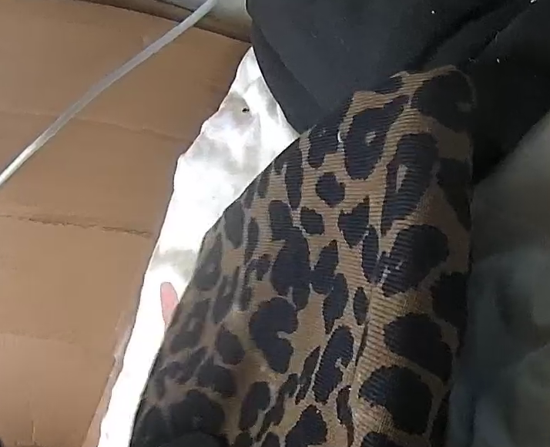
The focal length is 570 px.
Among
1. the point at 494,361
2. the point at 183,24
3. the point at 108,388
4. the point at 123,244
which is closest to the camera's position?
the point at 494,361

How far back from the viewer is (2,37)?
379mm

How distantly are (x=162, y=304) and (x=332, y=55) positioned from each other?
28.2 cm

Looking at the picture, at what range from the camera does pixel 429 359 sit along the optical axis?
0.332 ft

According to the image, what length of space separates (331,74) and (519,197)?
9.7cm

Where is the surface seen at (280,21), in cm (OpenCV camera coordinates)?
(0.0, -10.4, 27.8)

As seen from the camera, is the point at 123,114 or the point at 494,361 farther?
the point at 123,114

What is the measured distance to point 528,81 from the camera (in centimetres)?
15.6

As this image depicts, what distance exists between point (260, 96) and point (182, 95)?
0.130 m

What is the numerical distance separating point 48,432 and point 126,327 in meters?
0.299

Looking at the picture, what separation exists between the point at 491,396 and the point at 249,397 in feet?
0.288

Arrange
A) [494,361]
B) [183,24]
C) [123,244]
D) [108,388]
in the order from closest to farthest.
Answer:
[494,361]
[183,24]
[123,244]
[108,388]

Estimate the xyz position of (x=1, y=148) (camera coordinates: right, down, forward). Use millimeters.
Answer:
(-236, -74, 448)

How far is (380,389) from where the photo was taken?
10.0 cm

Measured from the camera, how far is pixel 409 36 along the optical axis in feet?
0.592

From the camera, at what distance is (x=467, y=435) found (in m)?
0.153

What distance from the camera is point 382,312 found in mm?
104

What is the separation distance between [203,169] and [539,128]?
27.0 centimetres

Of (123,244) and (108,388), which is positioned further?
(108,388)

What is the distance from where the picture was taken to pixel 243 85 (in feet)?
1.274

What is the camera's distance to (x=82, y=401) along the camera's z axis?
2.454ft

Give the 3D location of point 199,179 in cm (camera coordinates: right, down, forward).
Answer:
(-5.3, -3.2, 40.0)
